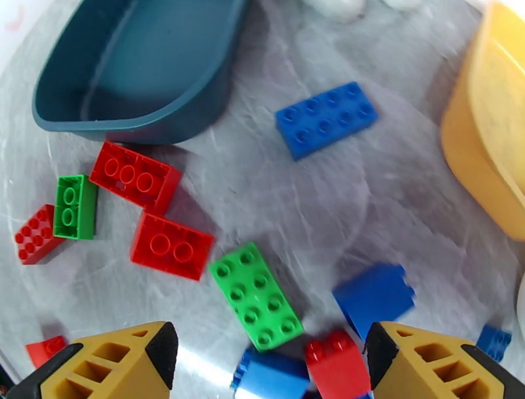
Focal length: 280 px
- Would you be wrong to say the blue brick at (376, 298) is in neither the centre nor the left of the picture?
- no
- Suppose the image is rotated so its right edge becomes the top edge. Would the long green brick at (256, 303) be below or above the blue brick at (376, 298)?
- below
